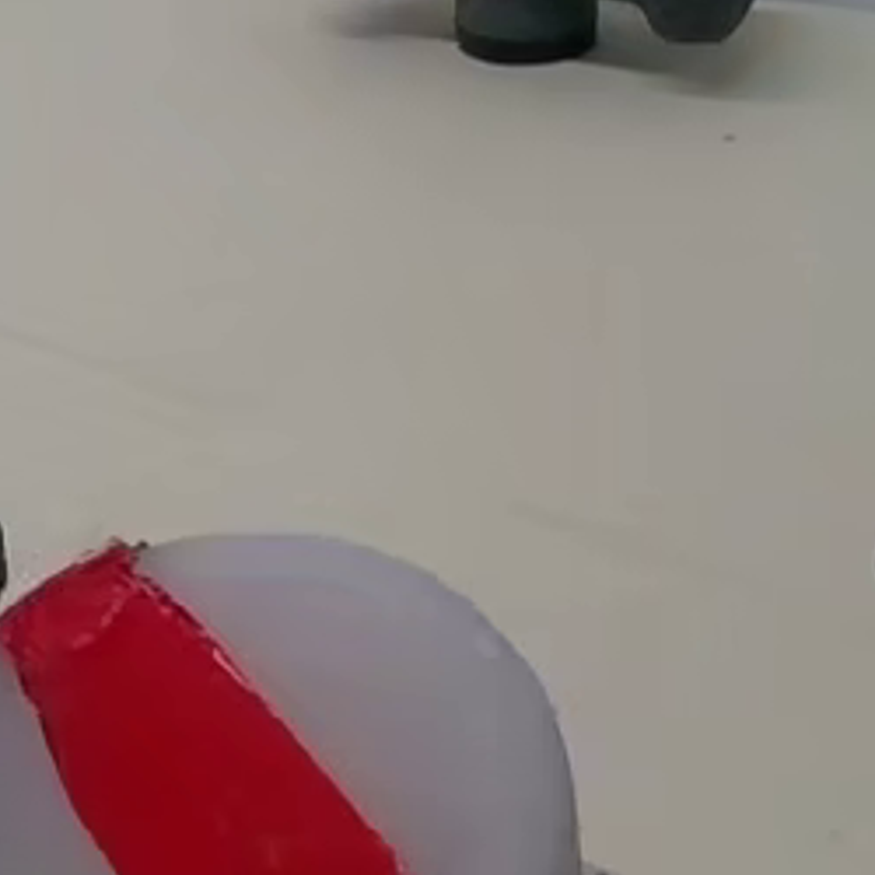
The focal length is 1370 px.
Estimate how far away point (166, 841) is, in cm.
7.2
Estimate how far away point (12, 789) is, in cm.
7.6
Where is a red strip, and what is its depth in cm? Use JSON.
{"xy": [243, 855], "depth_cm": 7.2}
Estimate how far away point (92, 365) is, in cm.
44.7
